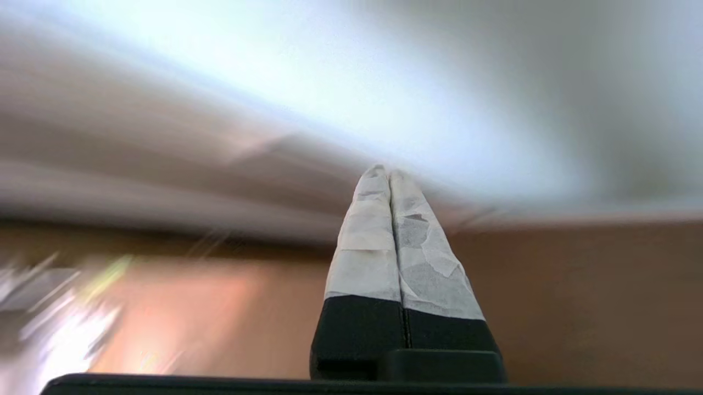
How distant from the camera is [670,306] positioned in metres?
0.683

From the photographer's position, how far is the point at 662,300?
0.691 metres

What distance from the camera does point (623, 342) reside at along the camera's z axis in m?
0.703

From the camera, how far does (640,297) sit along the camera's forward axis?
27.69 inches

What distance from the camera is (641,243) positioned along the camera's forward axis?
28.64 inches
